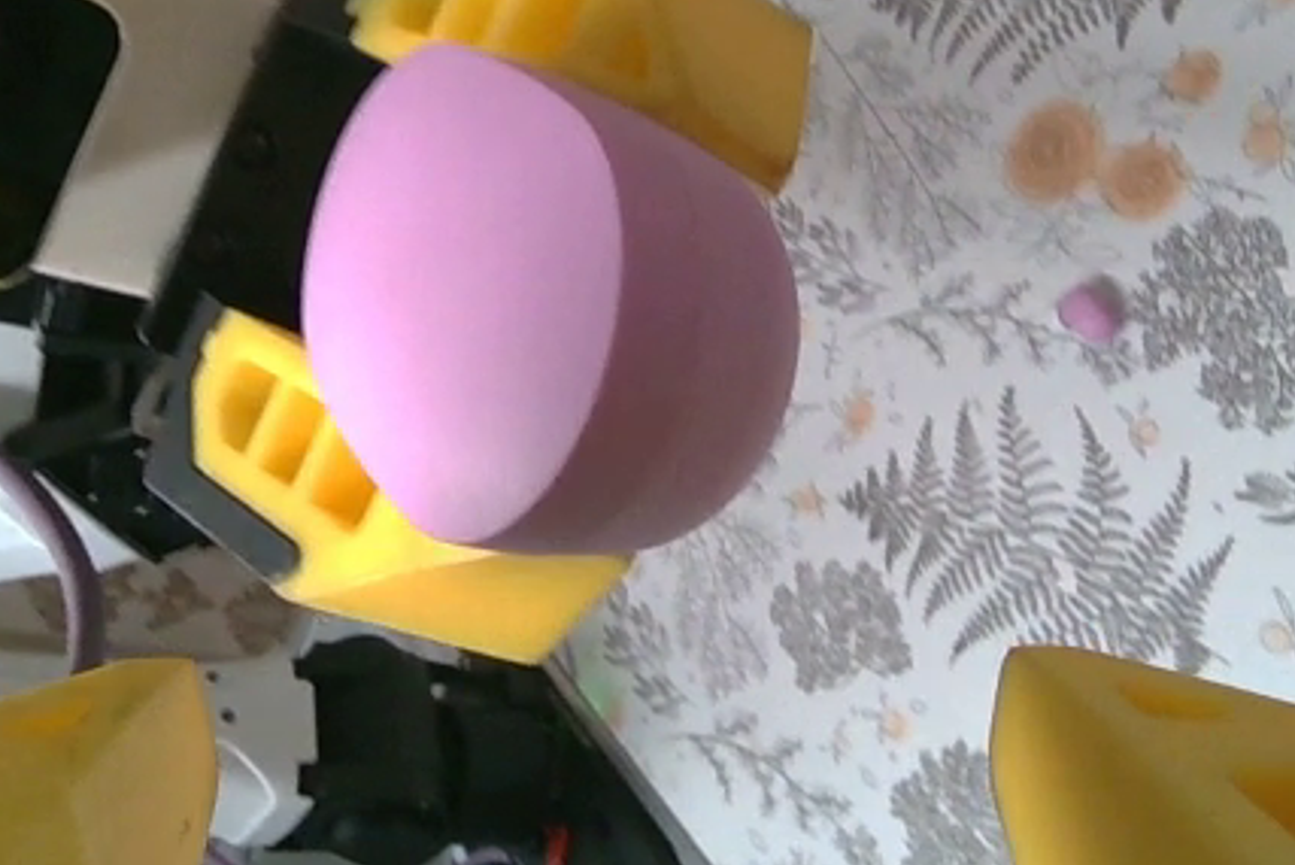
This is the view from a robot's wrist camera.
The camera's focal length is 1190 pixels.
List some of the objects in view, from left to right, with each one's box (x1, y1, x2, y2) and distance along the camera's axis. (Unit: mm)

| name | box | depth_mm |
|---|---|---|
| small pink object | [303, 46, 798, 555] | 95 |
| small pink object | [1055, 279, 1125, 346] | 419 |

